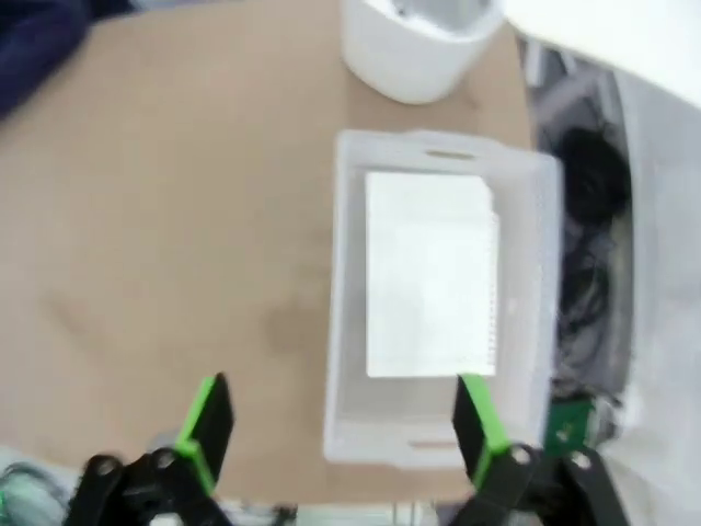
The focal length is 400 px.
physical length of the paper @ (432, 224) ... 21.1 centimeters.
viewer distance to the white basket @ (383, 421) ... 40.1 centimeters.
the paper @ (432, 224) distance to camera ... 40.4 centimeters.
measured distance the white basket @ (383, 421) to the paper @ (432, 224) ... 21.3 centimeters.
